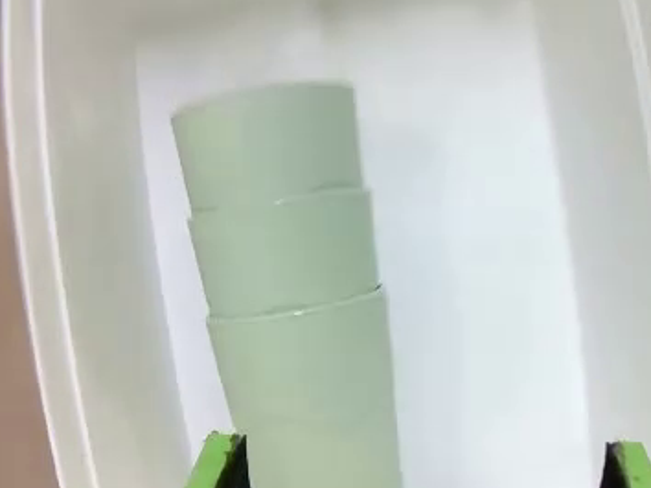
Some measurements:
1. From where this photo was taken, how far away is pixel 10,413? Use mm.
436
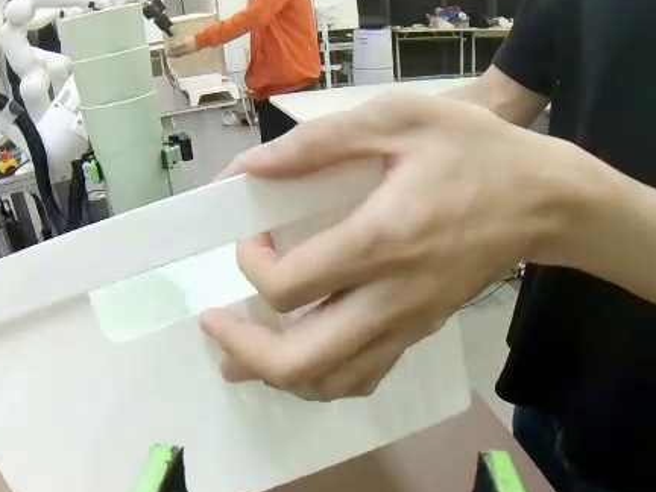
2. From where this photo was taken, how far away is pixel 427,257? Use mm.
195
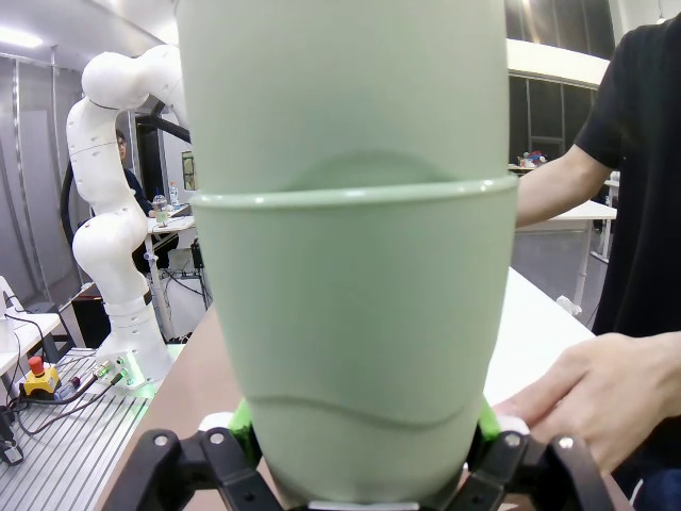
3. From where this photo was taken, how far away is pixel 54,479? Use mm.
484
